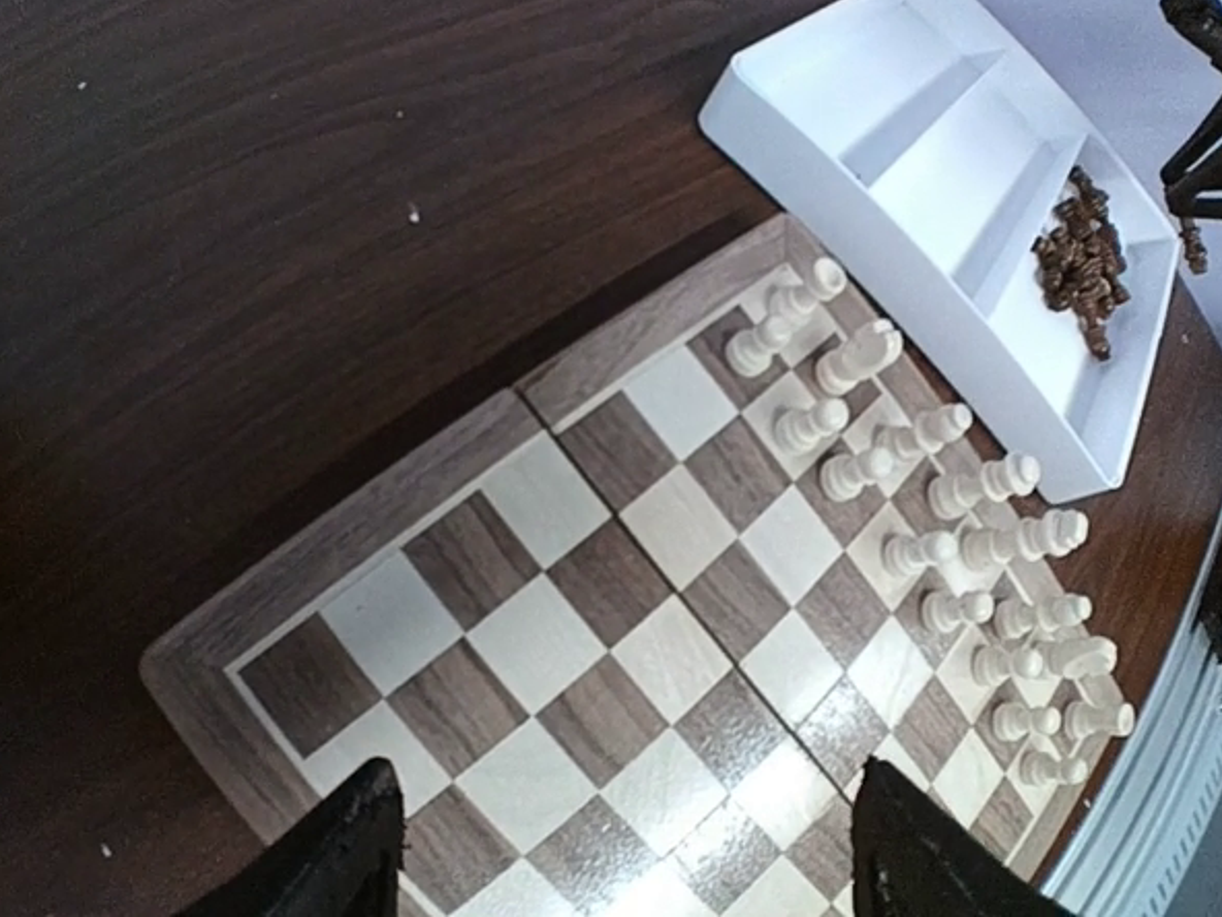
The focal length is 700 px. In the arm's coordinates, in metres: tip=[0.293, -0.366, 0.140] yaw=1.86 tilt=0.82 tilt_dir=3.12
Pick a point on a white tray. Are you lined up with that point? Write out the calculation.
White tray: at (896, 120)
Going straight down, the gripper lands at: (520, 741)
Gap right in the image ≈ 0.197 m
Gap up in the image ≈ 0.311 m
Image right, in the arm's axes = (cos(yaw), sin(yaw)) = (cos(1.86), sin(1.86)) = (-0.285, 0.958)
Image up, in the arm's axes = (-sin(yaw), cos(yaw)) = (-0.958, -0.285)
Move = gap right * image right + gap up * image up = 0.197 * (-0.285, 0.958) + 0.311 * (-0.958, -0.285) = (-0.354, 0.100) m
Goal = tip + move = (0.293, -0.366) + (-0.354, 0.100) = (-0.061, -0.266) m
Distance to move = sqrt((-0.354)^2 + 0.100^2) = 0.368 m
Lined up (within 0.02 m)? 0.368 >= 0.02, so no
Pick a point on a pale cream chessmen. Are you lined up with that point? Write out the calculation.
Pale cream chessmen: at (874, 348)
Going straight down, the gripper lands at: (520, 741)
Gap right in the image ≈ 0.106 m
Gap up in the image ≈ 0.123 m
Image right, in the arm's axes = (cos(yaw), sin(yaw)) = (cos(1.86), sin(1.86)) = (-0.285, 0.958)
Image up, in the arm's axes = (-sin(yaw), cos(yaw)) = (-0.958, -0.285)
Move = gap right * image right + gap up * image up = 0.106 * (-0.285, 0.958) + 0.123 * (-0.958, -0.285) = (-0.148, 0.066) m
Goal = tip + move = (0.293, -0.366) + (-0.148, 0.066) = (0.145, -0.300) m
Distance to move = sqrt((-0.148)^2 + 0.066^2) = 0.162 m
Lined up (within 0.02 m)? 0.162 >= 0.02, so no
